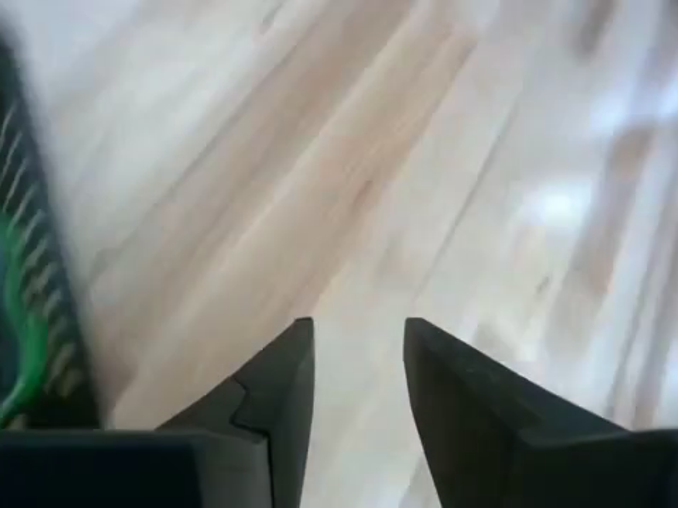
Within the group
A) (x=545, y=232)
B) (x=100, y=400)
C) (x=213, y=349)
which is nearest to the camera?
(x=100, y=400)

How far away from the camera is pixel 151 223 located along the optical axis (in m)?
0.170

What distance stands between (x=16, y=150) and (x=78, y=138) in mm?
20

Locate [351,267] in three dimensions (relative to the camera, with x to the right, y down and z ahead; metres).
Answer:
(0.005, 0.006, 0.214)

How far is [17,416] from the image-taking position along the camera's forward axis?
13.9 centimetres

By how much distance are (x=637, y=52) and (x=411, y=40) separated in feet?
0.864

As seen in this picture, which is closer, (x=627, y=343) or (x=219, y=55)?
(x=219, y=55)

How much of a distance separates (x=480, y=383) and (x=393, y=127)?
7.43 inches

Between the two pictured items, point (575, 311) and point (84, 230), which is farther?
point (575, 311)

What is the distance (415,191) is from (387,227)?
0.029 meters

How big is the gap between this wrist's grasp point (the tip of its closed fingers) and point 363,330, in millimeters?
104

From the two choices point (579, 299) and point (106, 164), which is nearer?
point (106, 164)

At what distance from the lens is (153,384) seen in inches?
6.37

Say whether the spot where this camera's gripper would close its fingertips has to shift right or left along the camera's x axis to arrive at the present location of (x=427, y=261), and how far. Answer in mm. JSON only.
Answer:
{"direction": "right", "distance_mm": 39}

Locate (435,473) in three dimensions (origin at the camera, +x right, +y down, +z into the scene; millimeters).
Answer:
(18, 42, 86)

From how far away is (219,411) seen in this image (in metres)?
0.062

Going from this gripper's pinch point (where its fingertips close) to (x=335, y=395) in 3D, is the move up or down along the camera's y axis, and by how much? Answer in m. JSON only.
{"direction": "down", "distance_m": 0.042}

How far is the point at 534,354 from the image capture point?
0.896 feet

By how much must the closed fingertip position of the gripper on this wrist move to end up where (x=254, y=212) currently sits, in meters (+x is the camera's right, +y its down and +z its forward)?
(-0.042, -0.038, 0.083)

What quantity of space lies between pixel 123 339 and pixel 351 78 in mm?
161

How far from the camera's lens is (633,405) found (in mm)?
319

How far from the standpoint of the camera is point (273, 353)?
83 mm

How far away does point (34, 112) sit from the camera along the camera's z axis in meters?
0.154

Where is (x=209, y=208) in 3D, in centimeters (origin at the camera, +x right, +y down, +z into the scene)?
(-5.2, -1.8, 18.2)

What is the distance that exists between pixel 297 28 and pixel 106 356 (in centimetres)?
16.7

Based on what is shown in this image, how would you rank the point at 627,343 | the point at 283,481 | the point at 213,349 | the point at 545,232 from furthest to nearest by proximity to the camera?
the point at 627,343 > the point at 545,232 > the point at 213,349 > the point at 283,481

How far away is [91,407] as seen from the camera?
0.493ft
